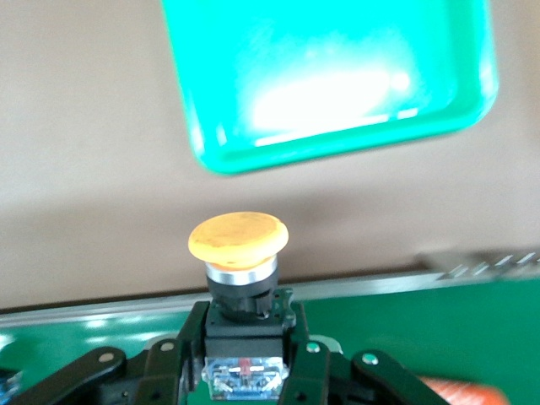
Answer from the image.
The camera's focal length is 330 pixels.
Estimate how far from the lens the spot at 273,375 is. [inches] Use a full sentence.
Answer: The spot at 273,375 appears at a camera distance of 5.4 inches.
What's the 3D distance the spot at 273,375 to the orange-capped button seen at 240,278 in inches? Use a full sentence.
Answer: The spot at 273,375 and the orange-capped button seen at 240,278 sit about 1.8 inches from each other.
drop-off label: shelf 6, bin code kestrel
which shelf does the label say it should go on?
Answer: it should go on shelf 6.
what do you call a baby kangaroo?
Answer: a joey
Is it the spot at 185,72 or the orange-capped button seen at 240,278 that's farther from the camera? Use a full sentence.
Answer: Looking at the spot at 185,72 and the orange-capped button seen at 240,278, the one further back is the spot at 185,72.
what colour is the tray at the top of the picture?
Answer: it's a bright teal green.
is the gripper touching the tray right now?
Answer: no, there's a clear gap between the gripper's round tip and the tray.
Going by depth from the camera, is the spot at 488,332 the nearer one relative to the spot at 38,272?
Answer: Yes.
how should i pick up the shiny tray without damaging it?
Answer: grip it gently by its raised rim and keep it level so it doesn't slip or get scratched.
